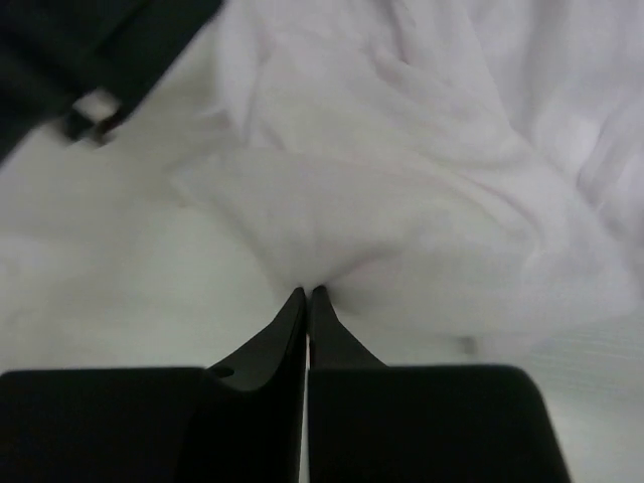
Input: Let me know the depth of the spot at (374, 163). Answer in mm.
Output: It's roughly 199 mm from the lens.
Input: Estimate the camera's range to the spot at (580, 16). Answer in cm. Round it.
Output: Close to 17 cm.
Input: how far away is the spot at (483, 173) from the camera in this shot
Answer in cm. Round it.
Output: Its depth is about 18 cm.
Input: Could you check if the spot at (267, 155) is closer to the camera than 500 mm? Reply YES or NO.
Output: YES
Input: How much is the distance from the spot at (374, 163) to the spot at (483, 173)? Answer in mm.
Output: ~52 mm
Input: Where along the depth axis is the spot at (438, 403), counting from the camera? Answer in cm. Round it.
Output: The depth is 3 cm.
